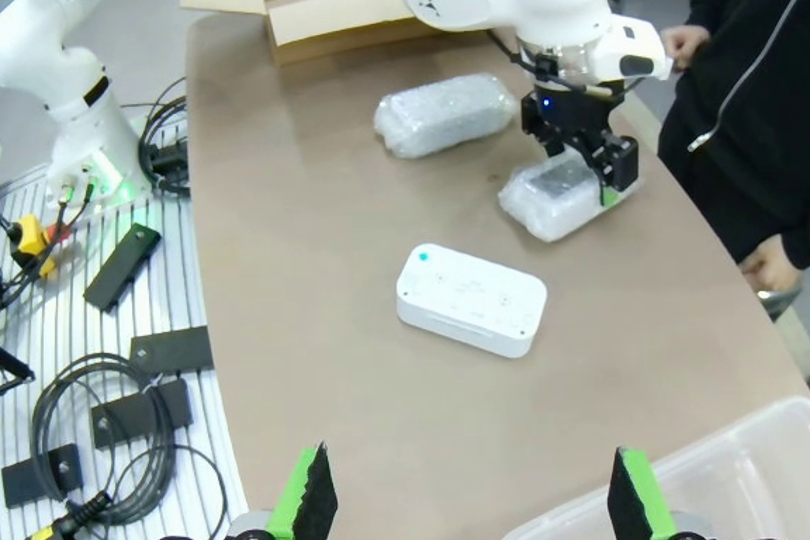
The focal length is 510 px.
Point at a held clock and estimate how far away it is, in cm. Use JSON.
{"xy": [554, 196], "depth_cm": 51.1}
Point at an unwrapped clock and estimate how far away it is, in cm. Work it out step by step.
Pixel: (470, 300)
Endpoints: (399, 276), (538, 323)
Apparent span = √((538 − 399)² + (323 − 276)²) = 147 px
Physical span ≈ 13.3 cm
Depth = focal length × physical span / apparent span = 510 × 13.3 / 147 = 46.1 cm
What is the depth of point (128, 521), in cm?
50.6
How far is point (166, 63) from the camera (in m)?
1.682
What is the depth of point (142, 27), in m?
1.849
